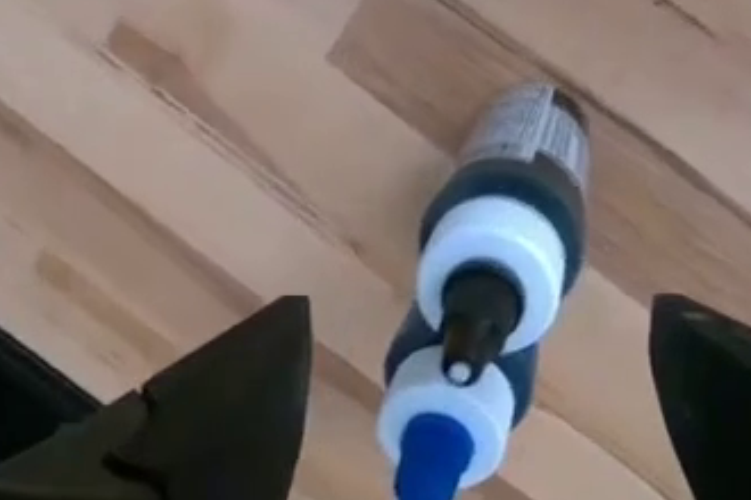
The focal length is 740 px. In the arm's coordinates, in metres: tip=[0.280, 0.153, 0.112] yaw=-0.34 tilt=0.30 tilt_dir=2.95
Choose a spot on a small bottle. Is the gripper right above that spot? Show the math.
Small bottle: at (501, 262)
Going straight down, the gripper lands at: (515, 243)
Gap right in the image ≈ -0.002 m
Gap up in the image ≈ -0.003 m
Image right, in the arm's axes = (cos(yaw), sin(yaw)) = (cos(-0.34), sin(-0.34)) = (0.943, -0.333)
Image up, in the arm's axes = (-sin(yaw), cos(yaw)) = (0.333, 0.943)
Move = gap right · image right + gap up · image up = -0.002 · (0.943, -0.333) + (-0.003) · (0.333, 0.943) = (-0.003, -0.002) m
Target = tip + move = (0.280, 0.153) + (-0.003, -0.002) = (0.277, 0.151) m
Distance to move = √((-0.003)² + (-0.002)²) = 0.004 m
Lined up (within 0.02 m)? 0.004 < 0.02, so yes
